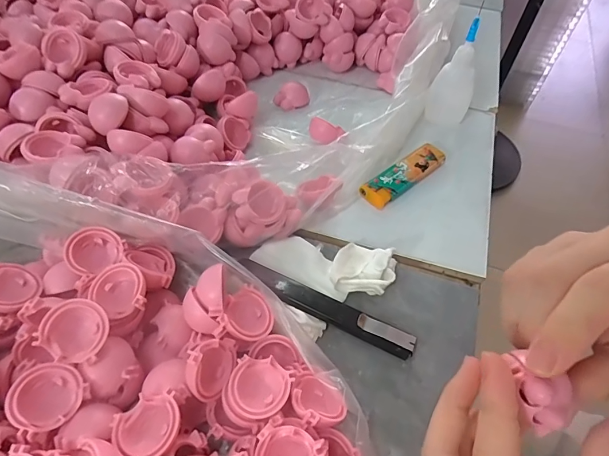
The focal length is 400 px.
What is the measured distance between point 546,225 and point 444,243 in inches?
64.79

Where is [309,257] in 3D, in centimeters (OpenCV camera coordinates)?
(0.4, 2.0, 27.0)

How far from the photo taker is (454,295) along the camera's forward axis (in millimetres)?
263

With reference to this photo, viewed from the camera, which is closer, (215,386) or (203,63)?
(215,386)

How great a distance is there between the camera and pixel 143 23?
1.167ft

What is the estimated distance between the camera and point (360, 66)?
1.351ft

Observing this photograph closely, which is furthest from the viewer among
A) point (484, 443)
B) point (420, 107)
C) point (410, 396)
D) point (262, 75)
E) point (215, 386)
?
point (262, 75)

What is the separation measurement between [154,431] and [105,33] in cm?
28.5

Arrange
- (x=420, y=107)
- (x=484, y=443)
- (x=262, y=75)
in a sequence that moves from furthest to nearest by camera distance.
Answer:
(x=262, y=75)
(x=420, y=107)
(x=484, y=443)

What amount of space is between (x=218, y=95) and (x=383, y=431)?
10.85 inches

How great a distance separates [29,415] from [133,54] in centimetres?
26.0

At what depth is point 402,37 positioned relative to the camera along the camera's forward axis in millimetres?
377

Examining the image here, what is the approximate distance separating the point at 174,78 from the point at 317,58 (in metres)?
0.161

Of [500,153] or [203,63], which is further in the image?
[500,153]

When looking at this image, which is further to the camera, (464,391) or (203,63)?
(203,63)

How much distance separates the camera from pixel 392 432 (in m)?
0.213

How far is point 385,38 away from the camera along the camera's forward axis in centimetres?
38.6

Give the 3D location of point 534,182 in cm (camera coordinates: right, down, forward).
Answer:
(95.3, -18.9, 164.7)

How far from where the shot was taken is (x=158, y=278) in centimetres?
22.5

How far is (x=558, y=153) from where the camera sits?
164.4 centimetres

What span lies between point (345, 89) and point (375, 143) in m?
0.115

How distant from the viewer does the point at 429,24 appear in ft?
1.236

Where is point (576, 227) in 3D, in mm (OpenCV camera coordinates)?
(1152, -1, 1684)
